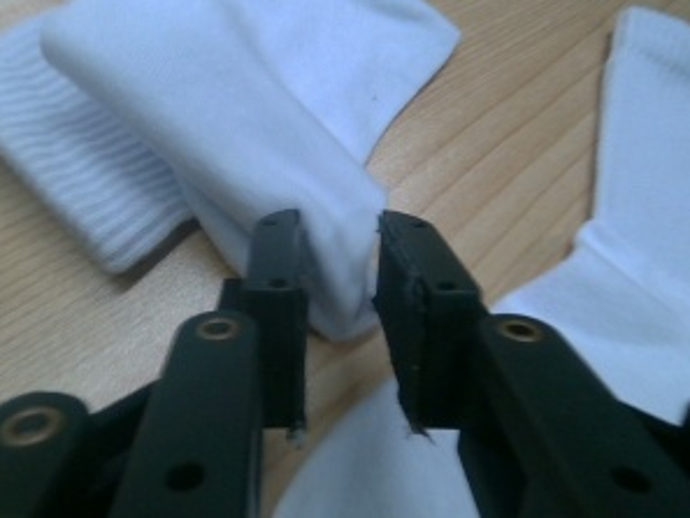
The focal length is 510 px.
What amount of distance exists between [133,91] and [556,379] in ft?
0.296

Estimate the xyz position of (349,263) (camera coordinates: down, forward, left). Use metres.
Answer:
(0.001, 0.102, -0.001)

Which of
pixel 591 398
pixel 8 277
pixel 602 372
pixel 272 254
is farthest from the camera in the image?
pixel 602 372

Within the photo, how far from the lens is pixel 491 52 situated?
0.178m

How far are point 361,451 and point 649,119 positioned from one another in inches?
5.87

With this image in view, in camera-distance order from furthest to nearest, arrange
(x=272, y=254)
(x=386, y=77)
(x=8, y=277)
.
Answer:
(x=386, y=77) > (x=8, y=277) > (x=272, y=254)

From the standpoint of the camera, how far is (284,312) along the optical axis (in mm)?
75

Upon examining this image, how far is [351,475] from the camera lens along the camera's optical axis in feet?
0.355

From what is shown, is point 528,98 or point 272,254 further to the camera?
point 528,98

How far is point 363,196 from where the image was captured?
11.1 centimetres

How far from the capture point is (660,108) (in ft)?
0.596

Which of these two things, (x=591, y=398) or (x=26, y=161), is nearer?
(x=591, y=398)

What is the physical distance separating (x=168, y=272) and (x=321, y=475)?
57 mm

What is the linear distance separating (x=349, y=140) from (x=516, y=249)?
56 millimetres

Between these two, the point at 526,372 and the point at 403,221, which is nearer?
the point at 526,372

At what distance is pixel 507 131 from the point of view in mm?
164

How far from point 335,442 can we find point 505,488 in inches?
1.90

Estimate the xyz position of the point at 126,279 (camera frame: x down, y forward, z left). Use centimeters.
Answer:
(0.5, 11.2, 5.0)

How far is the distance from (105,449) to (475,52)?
0.166 meters

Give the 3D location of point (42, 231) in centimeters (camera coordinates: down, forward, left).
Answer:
(-0.6, 11.1, 6.9)

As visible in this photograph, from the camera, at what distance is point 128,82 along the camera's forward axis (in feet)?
0.316

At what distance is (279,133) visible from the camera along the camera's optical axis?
0.105 meters

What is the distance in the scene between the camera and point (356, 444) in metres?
0.111
